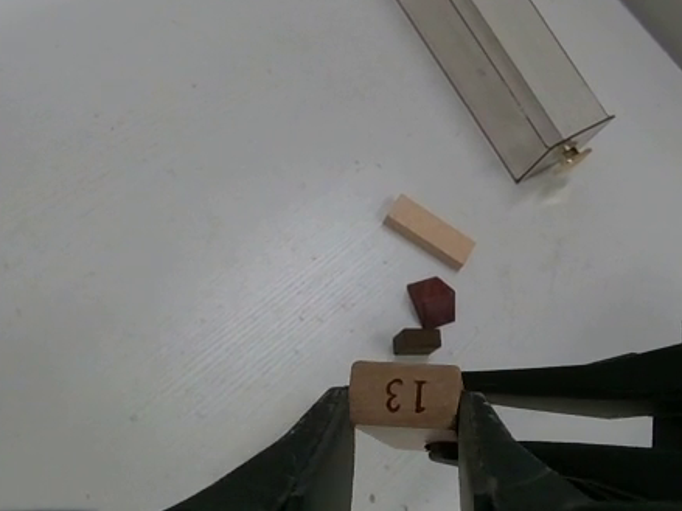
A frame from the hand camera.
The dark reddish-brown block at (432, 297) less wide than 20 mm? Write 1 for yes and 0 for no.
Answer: 0
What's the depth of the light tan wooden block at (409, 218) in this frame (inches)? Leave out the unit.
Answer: 19.5
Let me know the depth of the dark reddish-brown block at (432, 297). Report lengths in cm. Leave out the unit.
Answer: 48.1
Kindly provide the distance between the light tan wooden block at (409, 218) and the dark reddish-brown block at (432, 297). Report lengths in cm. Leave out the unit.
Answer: 7.0
